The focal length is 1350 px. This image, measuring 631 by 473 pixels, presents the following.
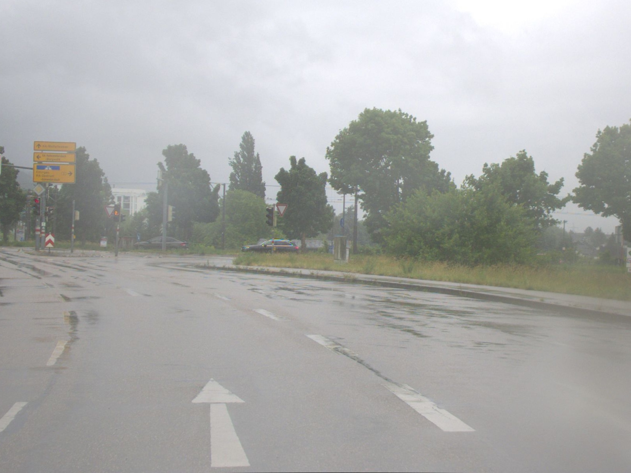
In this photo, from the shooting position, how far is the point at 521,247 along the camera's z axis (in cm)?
7187

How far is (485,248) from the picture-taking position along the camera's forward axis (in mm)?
74770

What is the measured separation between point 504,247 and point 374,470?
209 feet

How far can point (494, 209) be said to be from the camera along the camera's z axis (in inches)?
2848

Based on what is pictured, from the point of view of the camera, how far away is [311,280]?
48.6 m

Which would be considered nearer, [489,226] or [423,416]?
[423,416]

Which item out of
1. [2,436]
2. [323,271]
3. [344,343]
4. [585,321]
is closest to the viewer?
[2,436]

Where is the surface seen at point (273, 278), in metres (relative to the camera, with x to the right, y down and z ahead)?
(-1.64, 1.66, 53.32)

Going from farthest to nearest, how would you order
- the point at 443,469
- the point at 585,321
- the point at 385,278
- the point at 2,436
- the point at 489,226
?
the point at 489,226 > the point at 385,278 > the point at 585,321 > the point at 2,436 > the point at 443,469

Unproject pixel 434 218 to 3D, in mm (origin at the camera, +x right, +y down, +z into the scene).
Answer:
(6488, -976, 73674)

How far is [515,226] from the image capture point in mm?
72826

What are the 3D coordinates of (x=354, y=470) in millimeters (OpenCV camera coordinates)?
(258, 1537, 8932)

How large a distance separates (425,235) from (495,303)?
41251 millimetres

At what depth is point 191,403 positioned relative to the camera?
12.4 meters

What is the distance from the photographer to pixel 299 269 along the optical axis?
5773cm

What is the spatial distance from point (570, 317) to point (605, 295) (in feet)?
15.8

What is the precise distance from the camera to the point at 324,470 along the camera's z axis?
8.95m

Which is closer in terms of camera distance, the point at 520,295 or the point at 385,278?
the point at 520,295

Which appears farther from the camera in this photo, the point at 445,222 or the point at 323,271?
the point at 445,222

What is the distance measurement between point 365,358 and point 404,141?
6249 cm

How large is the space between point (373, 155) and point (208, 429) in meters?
69.2

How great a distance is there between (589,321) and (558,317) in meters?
1.42

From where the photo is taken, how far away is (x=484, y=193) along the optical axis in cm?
7408
